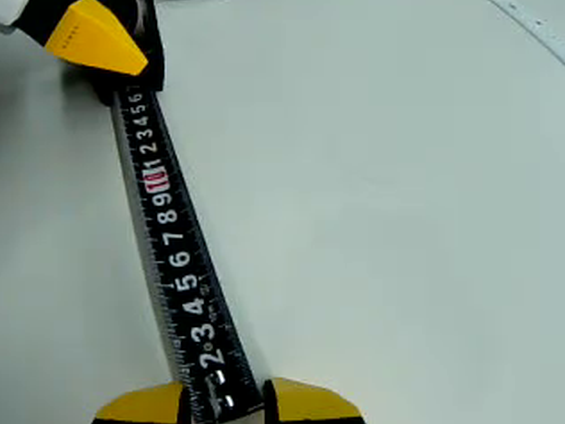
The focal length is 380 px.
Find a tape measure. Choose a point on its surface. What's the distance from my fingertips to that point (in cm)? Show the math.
Where the fingertips would meet: at (242, 378), depth ≈ 12.5 cm
Tape measure: at (208, 353), depth ≈ 11.6 cm
Forward = object depth - fingertip depth = 11.6 - 12.5 = -0.9 cm
Right of the fingertips ≈ -1.1 cm
Down from the fingertips ≈ -1.4 cm
Distance = √(forward² + right² + down²) = √((-0.9)² + (-1.1)² + (-1.4)²) = 2.0 cm
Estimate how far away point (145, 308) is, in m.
0.141
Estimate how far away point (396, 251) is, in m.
0.150
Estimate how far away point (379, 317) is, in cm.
13.5
